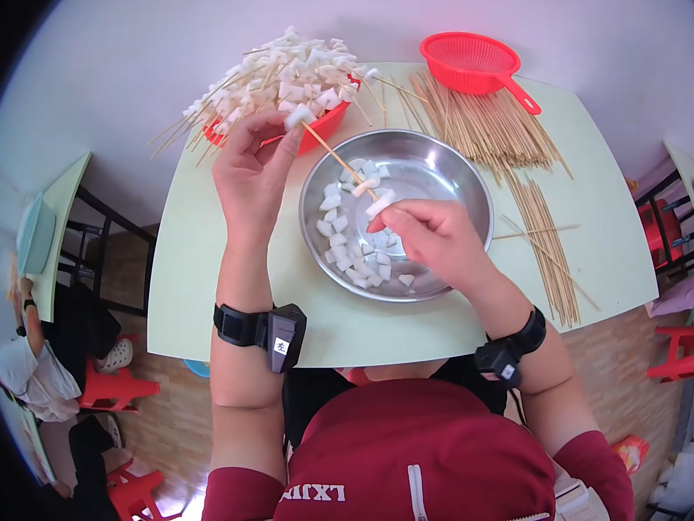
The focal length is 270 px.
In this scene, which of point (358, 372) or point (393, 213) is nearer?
point (393, 213)

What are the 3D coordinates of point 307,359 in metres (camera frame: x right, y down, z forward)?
(-0.050, 0.121, 0.311)

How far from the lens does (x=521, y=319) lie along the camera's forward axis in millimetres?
221

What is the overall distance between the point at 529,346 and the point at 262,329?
27.7 cm

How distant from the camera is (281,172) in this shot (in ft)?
0.696

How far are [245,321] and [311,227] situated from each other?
0.485 ft

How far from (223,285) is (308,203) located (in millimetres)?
153

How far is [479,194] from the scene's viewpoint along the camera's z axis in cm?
31.7

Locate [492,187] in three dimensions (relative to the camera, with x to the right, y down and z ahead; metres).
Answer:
(0.224, -0.114, 0.361)

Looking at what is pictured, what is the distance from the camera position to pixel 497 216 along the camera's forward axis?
34.5cm

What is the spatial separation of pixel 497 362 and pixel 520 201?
10.62 inches

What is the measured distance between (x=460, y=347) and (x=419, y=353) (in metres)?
0.057

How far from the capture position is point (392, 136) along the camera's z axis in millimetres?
353

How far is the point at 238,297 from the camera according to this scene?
0.234m

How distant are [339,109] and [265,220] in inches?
7.87

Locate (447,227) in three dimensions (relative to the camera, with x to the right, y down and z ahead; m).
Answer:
(0.084, -0.027, 0.213)

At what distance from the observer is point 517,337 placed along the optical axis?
0.230 meters

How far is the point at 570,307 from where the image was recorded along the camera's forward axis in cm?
29.1

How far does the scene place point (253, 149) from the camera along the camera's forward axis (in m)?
0.230
